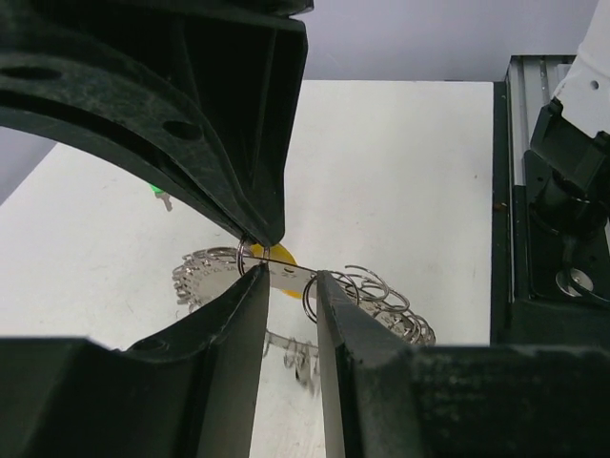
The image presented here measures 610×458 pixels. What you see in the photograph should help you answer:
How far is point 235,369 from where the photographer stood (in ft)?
0.28

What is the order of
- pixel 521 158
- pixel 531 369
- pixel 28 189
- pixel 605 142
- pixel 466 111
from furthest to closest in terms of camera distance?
pixel 28 189 → pixel 466 111 → pixel 521 158 → pixel 605 142 → pixel 531 369

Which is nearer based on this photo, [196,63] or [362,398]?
[362,398]

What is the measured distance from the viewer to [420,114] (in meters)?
0.53

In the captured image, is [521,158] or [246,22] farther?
[521,158]

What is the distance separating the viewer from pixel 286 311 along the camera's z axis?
0.39 m

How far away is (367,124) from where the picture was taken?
53.9 cm

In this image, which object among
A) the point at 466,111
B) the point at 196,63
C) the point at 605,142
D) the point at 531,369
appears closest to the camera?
the point at 531,369

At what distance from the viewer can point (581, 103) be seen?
27.2cm

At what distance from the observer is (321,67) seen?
656mm

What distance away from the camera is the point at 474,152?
0.47m

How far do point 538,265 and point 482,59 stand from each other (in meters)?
0.37

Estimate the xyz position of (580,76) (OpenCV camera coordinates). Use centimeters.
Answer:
(19.9, -11.2, 26.5)

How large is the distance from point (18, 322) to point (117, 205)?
18.7 centimetres

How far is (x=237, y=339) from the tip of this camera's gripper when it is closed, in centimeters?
6.3

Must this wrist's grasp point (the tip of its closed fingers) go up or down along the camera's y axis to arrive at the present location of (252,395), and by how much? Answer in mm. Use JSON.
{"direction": "down", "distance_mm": 30}

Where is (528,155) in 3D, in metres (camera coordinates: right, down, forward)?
(0.273, -0.095, 0.449)

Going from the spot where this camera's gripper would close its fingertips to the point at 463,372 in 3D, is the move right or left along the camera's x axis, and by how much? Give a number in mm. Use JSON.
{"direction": "right", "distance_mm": 19}

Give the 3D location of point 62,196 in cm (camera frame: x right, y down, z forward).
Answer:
(-36.6, -5.7, 56.5)

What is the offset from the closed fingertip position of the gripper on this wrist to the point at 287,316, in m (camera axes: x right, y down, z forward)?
(-0.011, 0.068, 0.238)

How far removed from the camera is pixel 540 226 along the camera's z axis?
1.267 feet

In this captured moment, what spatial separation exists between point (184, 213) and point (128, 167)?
40.8 centimetres

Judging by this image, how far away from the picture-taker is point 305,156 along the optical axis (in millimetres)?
521

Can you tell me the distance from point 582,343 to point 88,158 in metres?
0.69

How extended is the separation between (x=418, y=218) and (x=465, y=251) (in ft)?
0.21

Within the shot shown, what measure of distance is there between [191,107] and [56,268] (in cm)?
50.8
